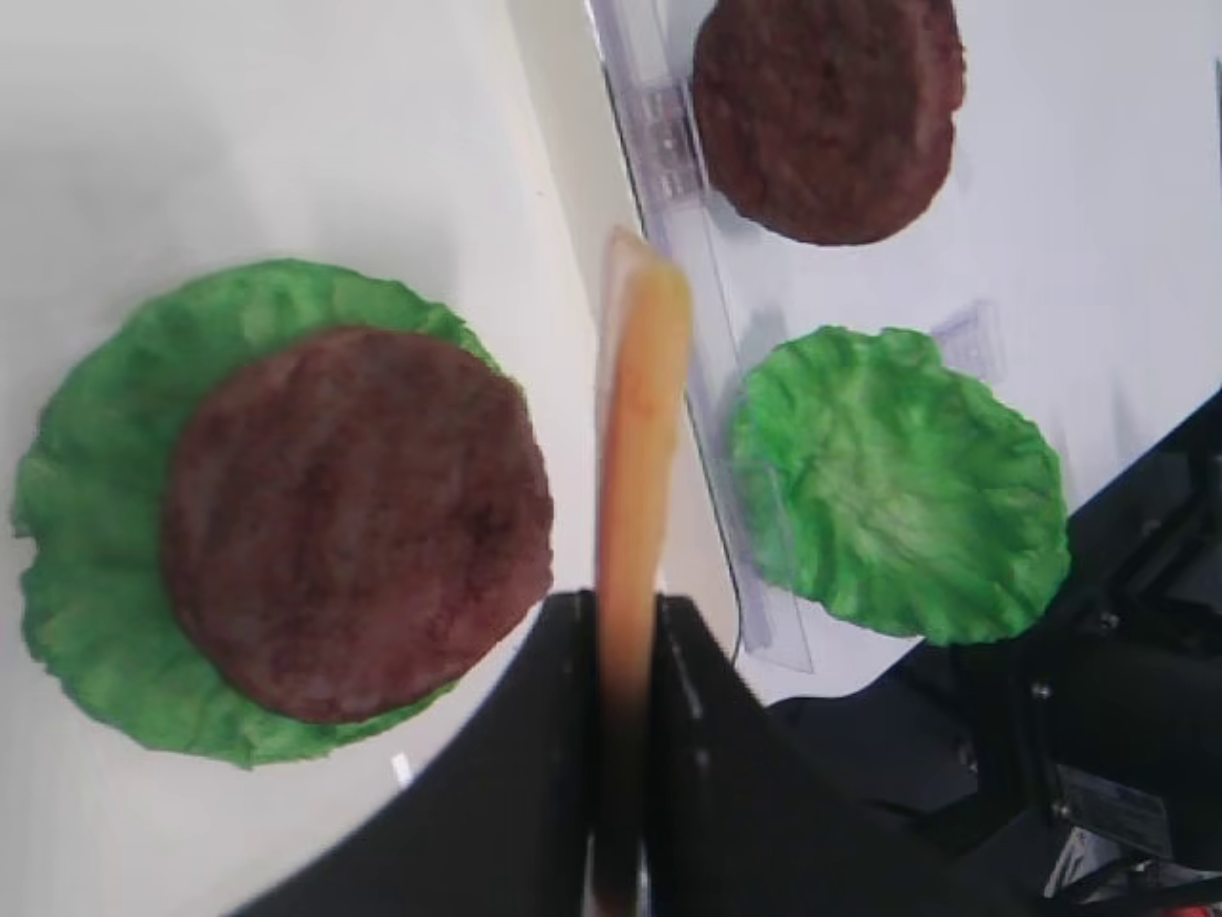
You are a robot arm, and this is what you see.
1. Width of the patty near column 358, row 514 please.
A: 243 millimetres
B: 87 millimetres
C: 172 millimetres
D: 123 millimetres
B
